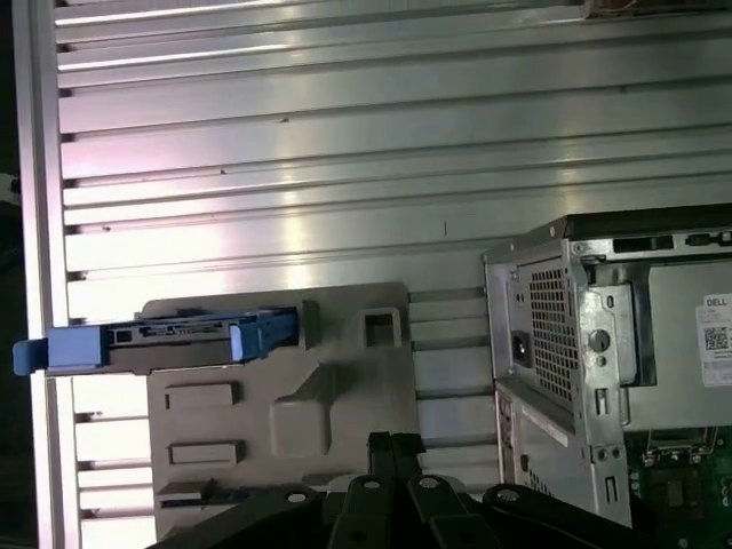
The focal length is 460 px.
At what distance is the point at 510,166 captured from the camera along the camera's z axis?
1.231 feet

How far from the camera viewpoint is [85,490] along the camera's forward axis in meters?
0.377

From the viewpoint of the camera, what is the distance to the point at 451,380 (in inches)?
14.55

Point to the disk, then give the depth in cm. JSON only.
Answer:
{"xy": [173, 339], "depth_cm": 22.1}

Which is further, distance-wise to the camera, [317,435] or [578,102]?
[578,102]

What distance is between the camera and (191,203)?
384 millimetres

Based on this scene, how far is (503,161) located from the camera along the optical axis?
37.5cm

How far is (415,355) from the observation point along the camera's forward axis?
0.371m

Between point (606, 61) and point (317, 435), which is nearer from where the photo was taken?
point (317, 435)

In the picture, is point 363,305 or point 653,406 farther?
point 363,305

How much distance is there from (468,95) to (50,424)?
0.447 metres

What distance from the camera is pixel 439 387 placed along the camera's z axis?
1.212 feet

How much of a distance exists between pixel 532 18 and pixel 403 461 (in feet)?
1.279

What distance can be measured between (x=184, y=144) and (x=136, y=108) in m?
0.054

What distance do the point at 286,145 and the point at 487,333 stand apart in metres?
0.229

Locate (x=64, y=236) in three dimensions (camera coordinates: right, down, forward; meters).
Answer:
(-0.257, -0.037, 0.387)

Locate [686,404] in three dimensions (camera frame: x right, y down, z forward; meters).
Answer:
(0.151, 0.058, 0.209)

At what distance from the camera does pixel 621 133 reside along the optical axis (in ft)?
1.224
